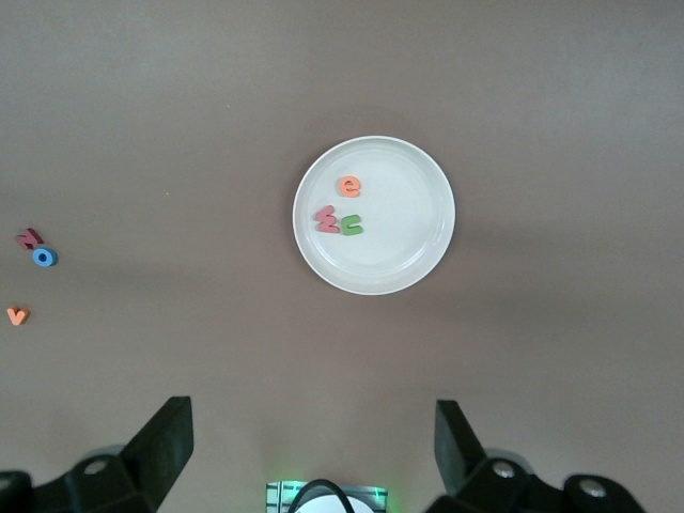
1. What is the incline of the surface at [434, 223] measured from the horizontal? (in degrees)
Roughly 28 degrees
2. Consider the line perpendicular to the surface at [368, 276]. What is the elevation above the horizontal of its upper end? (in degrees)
Roughly 66 degrees
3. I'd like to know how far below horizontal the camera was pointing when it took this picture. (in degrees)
Roughly 72 degrees
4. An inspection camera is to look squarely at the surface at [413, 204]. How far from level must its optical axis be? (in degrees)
Roughly 86 degrees
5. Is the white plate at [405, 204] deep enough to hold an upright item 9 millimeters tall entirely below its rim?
Yes
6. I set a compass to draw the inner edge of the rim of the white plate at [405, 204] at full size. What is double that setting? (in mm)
Roughly 188 millimeters
